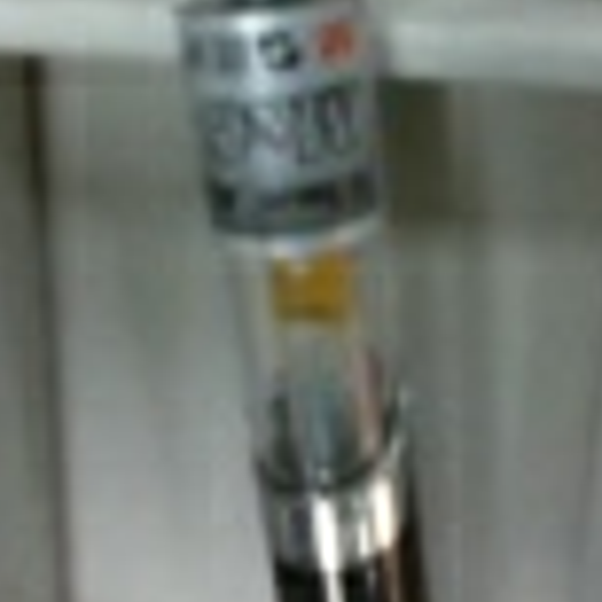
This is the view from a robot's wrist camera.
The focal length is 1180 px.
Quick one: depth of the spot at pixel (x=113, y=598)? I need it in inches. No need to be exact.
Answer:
~5 in.
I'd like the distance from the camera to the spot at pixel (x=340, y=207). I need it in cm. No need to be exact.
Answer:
~8 cm.
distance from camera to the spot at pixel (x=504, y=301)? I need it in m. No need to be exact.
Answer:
~0.10 m.
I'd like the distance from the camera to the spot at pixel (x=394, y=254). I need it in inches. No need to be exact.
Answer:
~4 in.
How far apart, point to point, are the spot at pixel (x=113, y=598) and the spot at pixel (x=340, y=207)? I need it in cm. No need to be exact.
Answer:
~6 cm.
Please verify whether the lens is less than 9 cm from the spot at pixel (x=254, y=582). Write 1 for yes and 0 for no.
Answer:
0
